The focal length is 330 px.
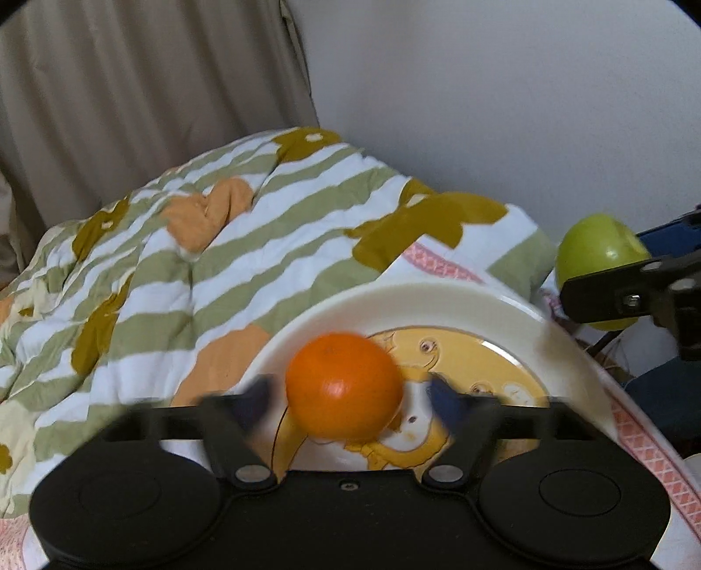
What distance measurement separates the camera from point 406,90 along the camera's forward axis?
67.0 centimetres

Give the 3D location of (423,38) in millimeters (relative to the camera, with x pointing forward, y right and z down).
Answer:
(524, 160, -583)

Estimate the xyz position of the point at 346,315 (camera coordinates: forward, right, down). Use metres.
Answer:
(0.192, -0.002, 0.006)

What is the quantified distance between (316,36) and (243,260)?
0.785 m

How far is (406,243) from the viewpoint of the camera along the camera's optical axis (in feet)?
1.342

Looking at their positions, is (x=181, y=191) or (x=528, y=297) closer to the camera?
(x=528, y=297)

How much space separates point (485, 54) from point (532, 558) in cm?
70.2

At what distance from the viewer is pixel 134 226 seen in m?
0.691

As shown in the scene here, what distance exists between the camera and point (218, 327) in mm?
464

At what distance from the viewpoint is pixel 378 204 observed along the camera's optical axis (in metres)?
0.591

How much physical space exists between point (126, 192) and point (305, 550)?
1304mm

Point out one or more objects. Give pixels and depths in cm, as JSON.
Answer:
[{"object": "apple", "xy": [596, 250], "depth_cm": 10.2}, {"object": "cream plate", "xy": [438, 294], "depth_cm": 19.1}, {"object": "orange", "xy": [344, 386], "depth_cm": 13.4}]

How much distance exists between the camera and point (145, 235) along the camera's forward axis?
636 mm

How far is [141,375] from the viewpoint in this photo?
0.384 meters

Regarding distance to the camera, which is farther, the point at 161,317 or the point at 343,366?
the point at 161,317

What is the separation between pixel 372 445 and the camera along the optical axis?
162 millimetres

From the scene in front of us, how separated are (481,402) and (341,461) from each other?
0.092 metres

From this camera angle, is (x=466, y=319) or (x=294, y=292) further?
(x=294, y=292)
